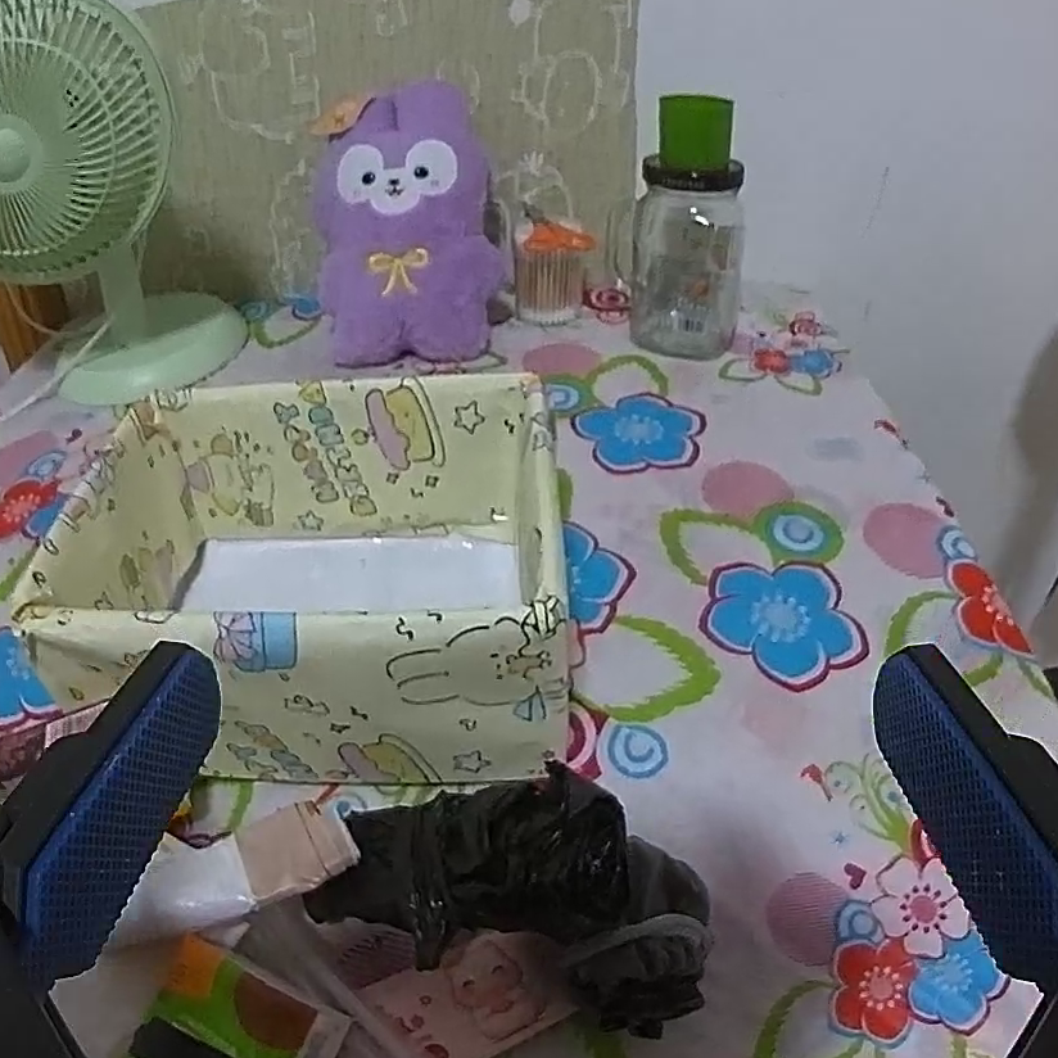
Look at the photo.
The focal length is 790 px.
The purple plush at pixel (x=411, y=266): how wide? 12.5 centimeters.
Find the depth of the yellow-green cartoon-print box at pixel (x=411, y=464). 36.9 centimeters.
